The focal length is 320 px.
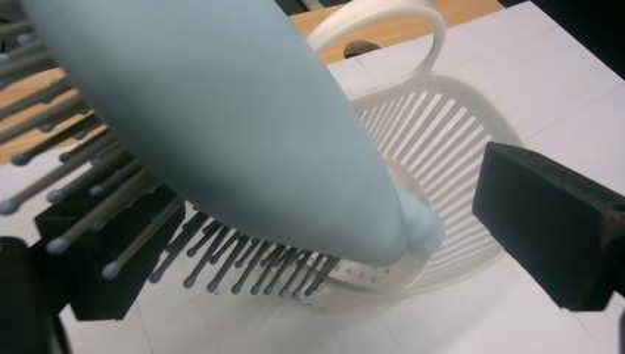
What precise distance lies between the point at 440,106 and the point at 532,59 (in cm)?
25.6

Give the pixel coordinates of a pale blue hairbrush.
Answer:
(243,126)

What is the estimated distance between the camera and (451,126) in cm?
19.3

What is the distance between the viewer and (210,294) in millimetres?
188

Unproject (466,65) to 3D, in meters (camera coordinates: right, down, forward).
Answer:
(0.162, -0.118, 0.337)

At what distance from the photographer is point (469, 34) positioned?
36.3 cm

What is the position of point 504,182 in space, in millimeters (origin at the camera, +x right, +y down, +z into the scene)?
(51, 1, 84)

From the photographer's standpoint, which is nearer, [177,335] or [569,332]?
[177,335]

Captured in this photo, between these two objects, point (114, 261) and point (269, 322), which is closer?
point (114, 261)

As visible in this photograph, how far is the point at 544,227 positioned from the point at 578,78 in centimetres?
38.3

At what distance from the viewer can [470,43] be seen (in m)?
0.356

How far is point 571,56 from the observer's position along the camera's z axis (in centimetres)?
36.5

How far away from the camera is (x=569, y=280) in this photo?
0.220ft

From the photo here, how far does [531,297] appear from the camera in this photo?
0.222m

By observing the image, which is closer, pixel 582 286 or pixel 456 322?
pixel 582 286

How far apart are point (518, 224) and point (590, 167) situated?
0.294 meters

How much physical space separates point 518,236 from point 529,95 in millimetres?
316

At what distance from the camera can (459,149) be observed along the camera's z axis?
7.65 inches
